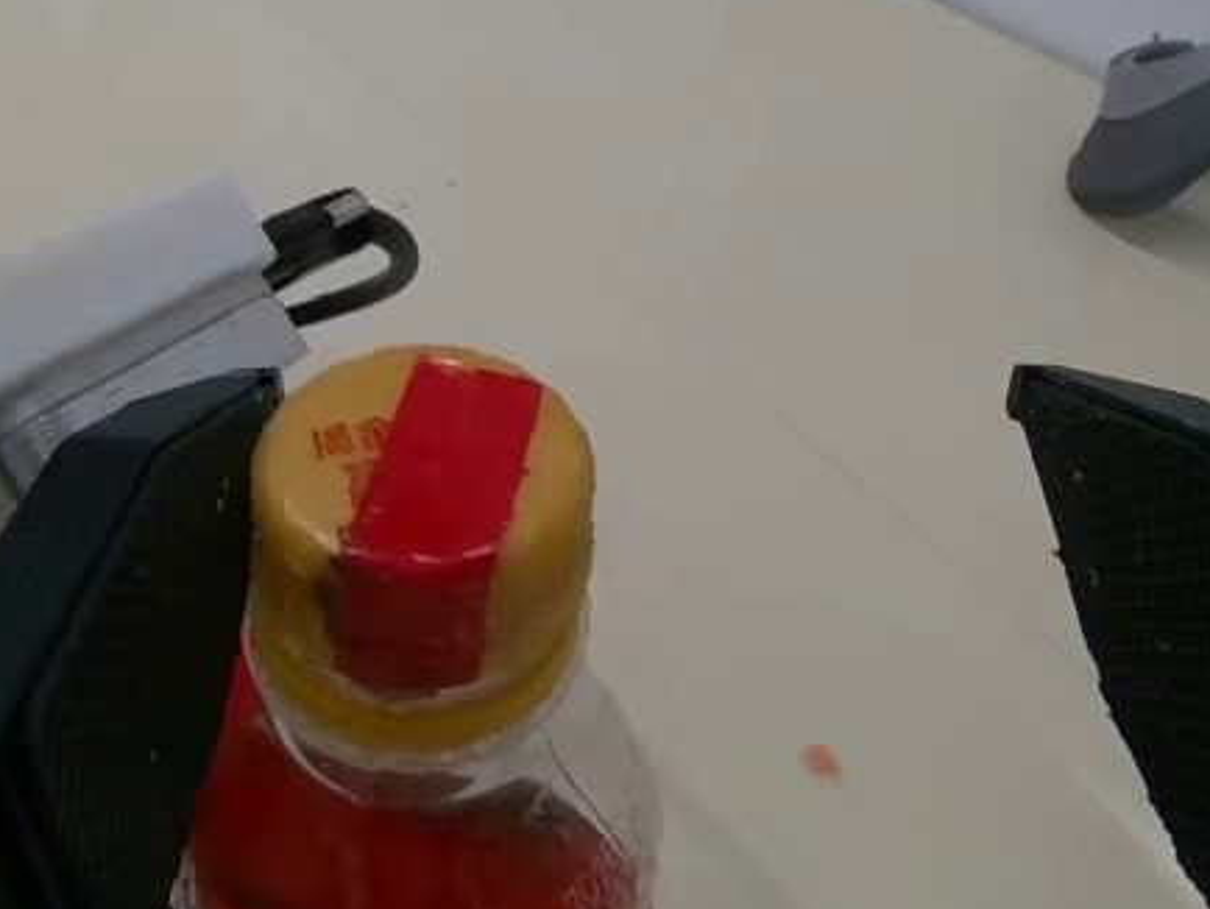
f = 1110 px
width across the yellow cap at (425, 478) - 26 millimeters
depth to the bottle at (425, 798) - 95 millimeters
